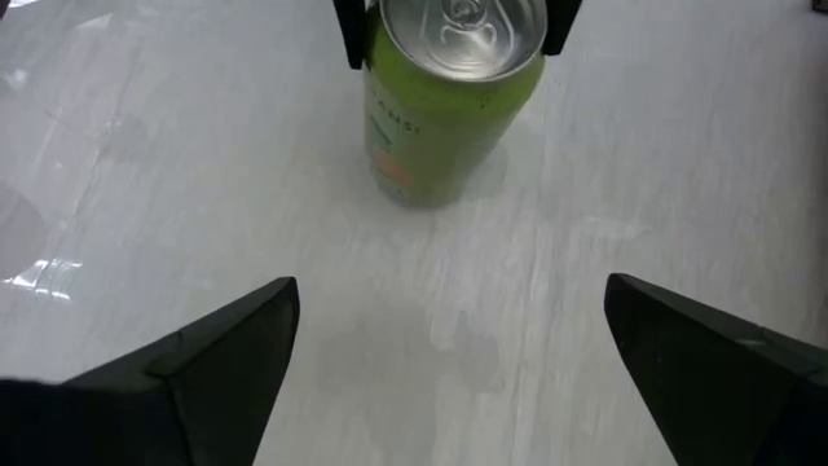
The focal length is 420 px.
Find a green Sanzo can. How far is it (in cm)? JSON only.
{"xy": [453, 57], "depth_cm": 13.1}
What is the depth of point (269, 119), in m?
0.258
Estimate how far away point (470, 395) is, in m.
0.225
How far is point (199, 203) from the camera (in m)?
0.244
